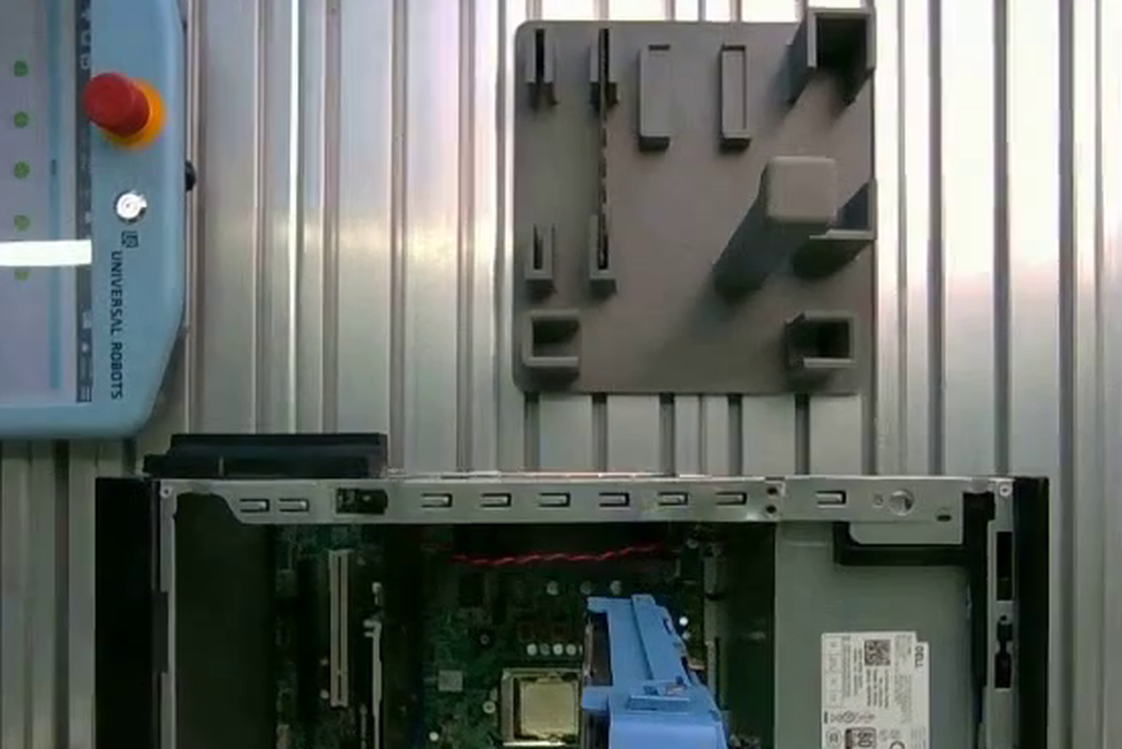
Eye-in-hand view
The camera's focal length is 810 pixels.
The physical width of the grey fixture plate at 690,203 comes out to 20.1 cm.
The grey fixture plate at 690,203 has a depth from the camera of 46.3 cm.
